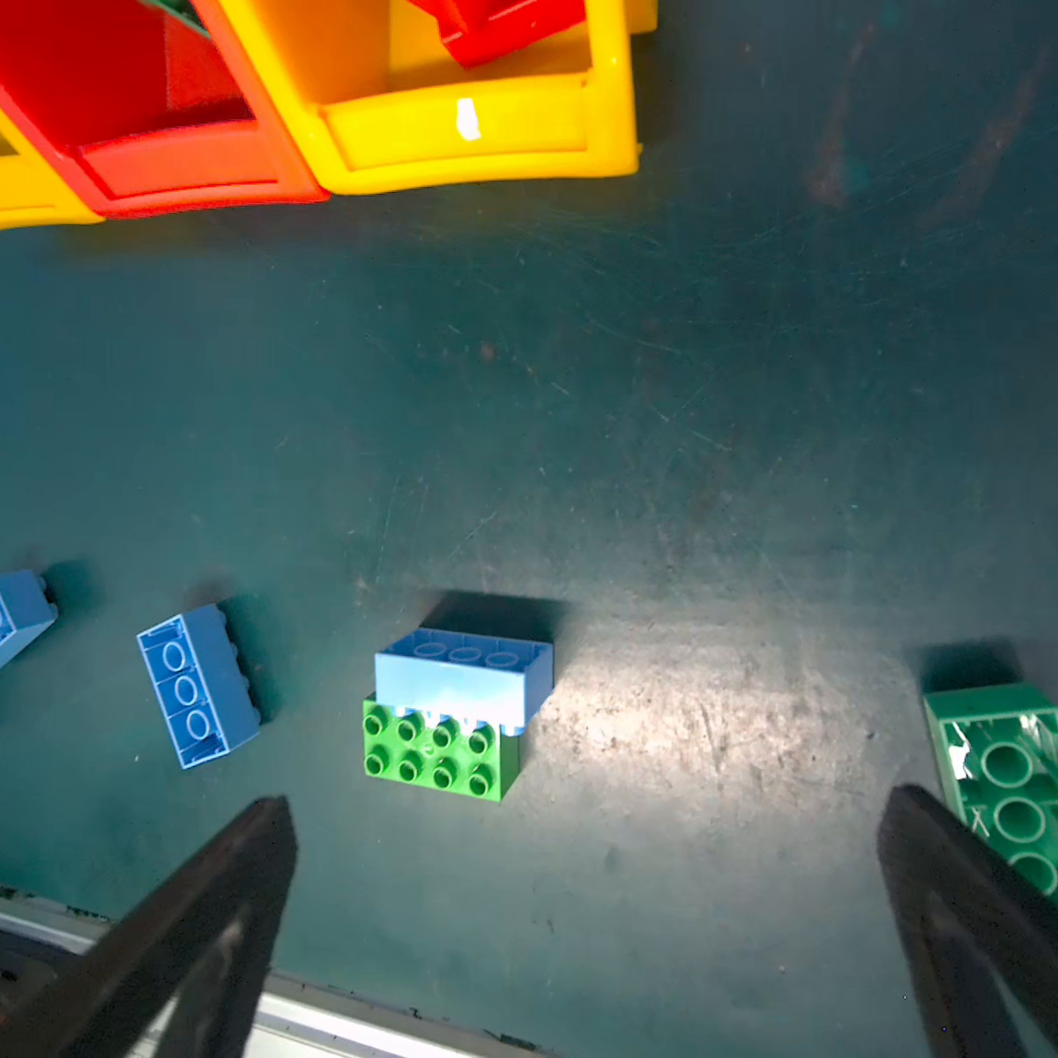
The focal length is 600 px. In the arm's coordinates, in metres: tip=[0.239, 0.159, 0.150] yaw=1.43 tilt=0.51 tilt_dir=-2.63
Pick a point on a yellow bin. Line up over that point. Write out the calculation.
Yellow bin: pixel (569, 137)
Spot straight below the gripper: (673, 613)
Offset right in the image ≈ -0.028 m
Offset up in the image ≈ 0.150 m
Image right, in the arm's axes = (cos(yaw), sin(yaw)) = (cos(1.43), sin(1.43)) = (0.140, 0.990)
Image up, in the arm's axes = (-sin(yaw), cos(yaw)) = (-0.990, 0.140)
Move = offset right × image right + offset up × image up = -0.028 × (0.140, 0.990) + 0.150 × (-0.990, 0.140) = (-0.152, -0.007) m
Target = tip + move = (0.239, 0.159) + (-0.152, -0.007) = (0.087, 0.152) m
Distance to move = √((-0.152)² + (-0.007)²) = 0.152 m
Lined up to begin with (within 0.02 m)? 0.152 ≥ 0.02, so no
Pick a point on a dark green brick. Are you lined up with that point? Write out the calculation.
Dark green brick: pixel (1017, 797)
Spot straight below the gripper: (673, 613)
Offset right in the image ≈ 0.103 m
Offset up in the image ≈ -0.039 m
Image right, in the arm's axes = (cos(yaw), sin(yaw)) = (cos(1.43), sin(1.43)) = (0.140, 0.990)
Image up, in the arm's axes = (-sin(yaw), cos(yaw)) = (-0.990, 0.140)
Move = offset right × image right + offset up × image up = 0.103 × (0.140, 0.990) + (-0.039) × (-0.990, 0.140) = (0.053, 0.097) m
Target = tip + move = (0.239, 0.159) + (0.053, 0.097) = (0.292, 0.256) m
Distance to move = √(0.053² + 0.097²) = 0.111 m
Lined up (within 0.02 m)? 0.111 ≥ 0.02, so no
